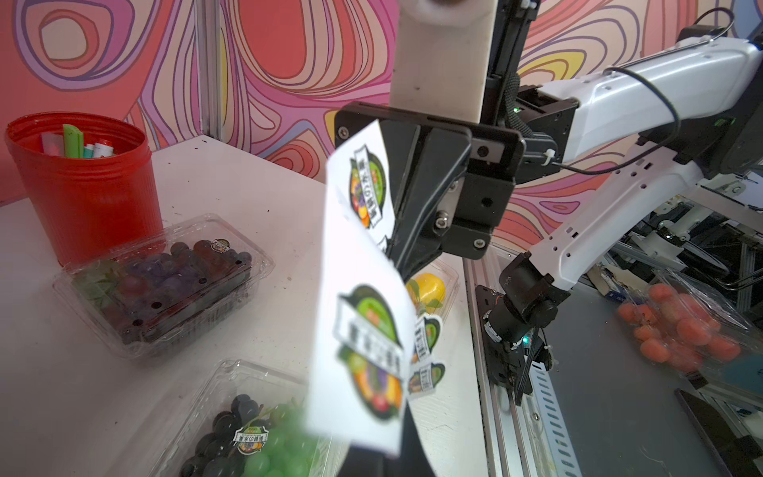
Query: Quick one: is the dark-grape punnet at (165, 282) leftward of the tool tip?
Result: Yes
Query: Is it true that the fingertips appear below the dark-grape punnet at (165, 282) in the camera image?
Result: Yes.
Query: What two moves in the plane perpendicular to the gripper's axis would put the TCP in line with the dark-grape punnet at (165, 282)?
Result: Left by 0.234 metres, down by 0.085 metres.
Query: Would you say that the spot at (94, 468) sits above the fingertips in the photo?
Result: No.
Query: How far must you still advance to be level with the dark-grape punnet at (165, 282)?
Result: Approx. 0.172 metres.
